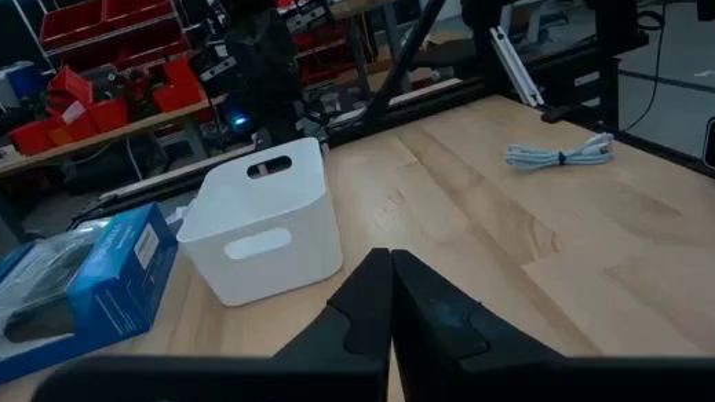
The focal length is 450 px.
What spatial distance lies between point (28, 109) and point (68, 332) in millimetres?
2549

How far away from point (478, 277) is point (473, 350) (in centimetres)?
31.1

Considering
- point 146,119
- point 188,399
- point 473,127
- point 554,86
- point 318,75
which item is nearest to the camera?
point 188,399

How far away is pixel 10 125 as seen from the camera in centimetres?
233.0

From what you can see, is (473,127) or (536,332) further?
(473,127)

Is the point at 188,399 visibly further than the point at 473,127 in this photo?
No

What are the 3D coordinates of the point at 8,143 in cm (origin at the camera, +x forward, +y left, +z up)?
(235.5, 186.7, 30.6)

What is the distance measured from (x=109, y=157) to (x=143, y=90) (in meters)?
0.942

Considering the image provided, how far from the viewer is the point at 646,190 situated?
400 mm

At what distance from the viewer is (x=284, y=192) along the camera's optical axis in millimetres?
561

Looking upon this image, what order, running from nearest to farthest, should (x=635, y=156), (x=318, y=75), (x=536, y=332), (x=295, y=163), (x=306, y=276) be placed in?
(x=536, y=332) → (x=306, y=276) → (x=635, y=156) → (x=295, y=163) → (x=318, y=75)

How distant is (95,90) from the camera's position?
212.9cm

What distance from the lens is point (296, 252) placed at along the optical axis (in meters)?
0.393

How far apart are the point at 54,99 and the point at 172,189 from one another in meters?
1.832

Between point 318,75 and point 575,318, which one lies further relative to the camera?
point 318,75

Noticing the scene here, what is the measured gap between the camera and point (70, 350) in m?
0.410

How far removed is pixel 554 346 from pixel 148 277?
378mm

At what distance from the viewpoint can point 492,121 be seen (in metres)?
0.651

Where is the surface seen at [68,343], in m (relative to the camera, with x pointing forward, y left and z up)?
(0.408, 0.267, -0.132)

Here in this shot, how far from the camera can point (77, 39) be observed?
3.912 metres

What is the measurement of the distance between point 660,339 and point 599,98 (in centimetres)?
62.0

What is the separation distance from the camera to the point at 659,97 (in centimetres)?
259.1

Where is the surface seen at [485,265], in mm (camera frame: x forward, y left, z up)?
(370, -106, -53)
